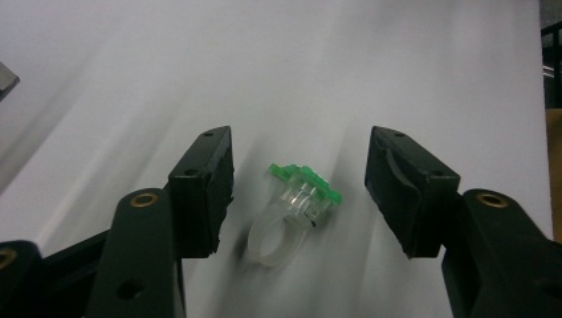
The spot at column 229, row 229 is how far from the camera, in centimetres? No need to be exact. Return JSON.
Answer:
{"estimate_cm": 10}
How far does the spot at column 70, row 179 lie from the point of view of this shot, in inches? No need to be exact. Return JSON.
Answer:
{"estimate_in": 4}
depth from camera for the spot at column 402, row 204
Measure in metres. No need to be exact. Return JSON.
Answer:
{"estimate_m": 0.08}
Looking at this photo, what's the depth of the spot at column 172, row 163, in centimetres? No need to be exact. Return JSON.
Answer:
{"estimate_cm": 11}
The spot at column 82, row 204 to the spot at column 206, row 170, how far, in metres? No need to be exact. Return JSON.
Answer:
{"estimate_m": 0.06}
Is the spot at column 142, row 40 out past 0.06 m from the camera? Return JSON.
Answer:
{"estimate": true}
